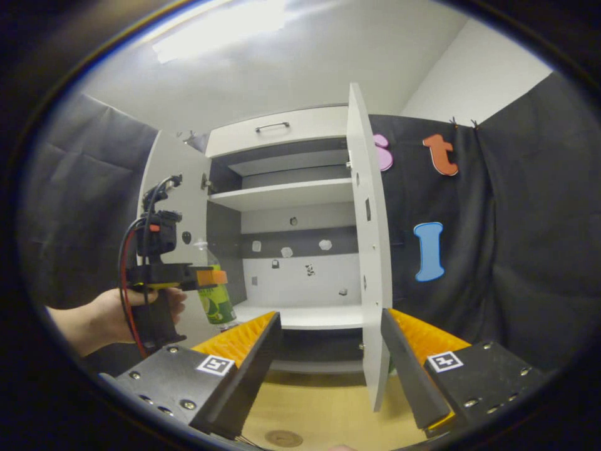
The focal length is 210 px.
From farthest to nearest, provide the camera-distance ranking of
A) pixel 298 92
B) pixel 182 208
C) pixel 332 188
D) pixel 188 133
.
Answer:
pixel 298 92 → pixel 188 133 → pixel 332 188 → pixel 182 208

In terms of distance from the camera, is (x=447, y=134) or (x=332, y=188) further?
(x=447, y=134)

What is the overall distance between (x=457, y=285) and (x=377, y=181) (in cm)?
91.5

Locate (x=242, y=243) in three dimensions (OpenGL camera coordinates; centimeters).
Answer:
(-26.2, -9.2, -87.3)

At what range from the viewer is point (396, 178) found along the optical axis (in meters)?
0.818

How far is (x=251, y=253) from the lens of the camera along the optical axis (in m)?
0.864

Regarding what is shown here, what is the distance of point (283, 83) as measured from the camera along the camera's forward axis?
148.9 centimetres

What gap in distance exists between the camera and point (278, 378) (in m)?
0.552

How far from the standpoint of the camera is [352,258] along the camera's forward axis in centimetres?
78.7

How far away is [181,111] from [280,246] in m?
2.106

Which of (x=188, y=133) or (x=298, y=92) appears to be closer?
(x=188, y=133)

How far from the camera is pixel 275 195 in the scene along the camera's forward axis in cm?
66.4

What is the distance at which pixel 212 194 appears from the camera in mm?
637

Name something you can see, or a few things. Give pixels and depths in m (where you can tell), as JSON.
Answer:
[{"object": "open cabinet", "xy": [297, 194], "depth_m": 0.663}, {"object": "wooden table", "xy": [328, 413]}, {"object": "round coaster", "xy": [283, 438]}]

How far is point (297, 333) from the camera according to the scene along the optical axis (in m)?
0.839

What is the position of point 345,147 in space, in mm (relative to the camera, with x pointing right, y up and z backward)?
(147, 303, -625)

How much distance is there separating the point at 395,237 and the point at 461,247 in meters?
0.370

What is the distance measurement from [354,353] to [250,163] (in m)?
0.946
